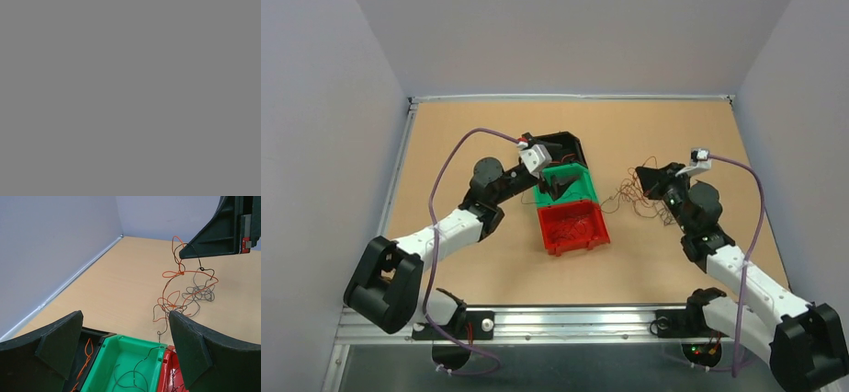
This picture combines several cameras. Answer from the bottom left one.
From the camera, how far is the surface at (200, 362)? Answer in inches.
3.4 in
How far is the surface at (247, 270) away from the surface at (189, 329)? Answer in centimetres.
53.8 cm
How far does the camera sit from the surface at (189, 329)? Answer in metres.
0.100 m
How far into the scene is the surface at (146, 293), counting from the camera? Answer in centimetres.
51.1 cm
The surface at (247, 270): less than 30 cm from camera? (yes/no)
No
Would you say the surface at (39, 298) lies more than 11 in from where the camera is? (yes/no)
Yes
